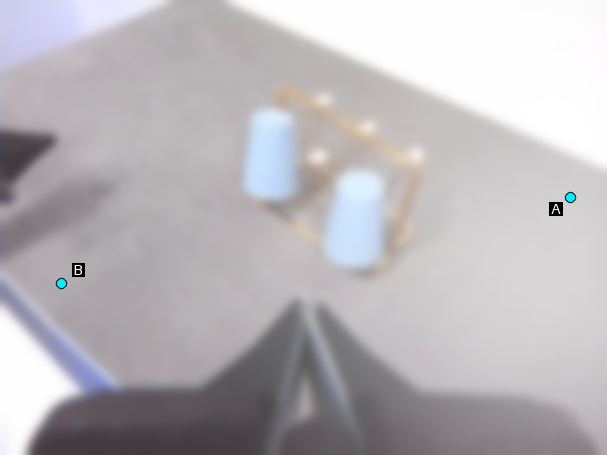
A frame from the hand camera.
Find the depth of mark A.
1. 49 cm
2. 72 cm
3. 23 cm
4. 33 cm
2
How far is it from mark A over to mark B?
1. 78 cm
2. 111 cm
1
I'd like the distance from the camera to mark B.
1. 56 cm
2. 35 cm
1
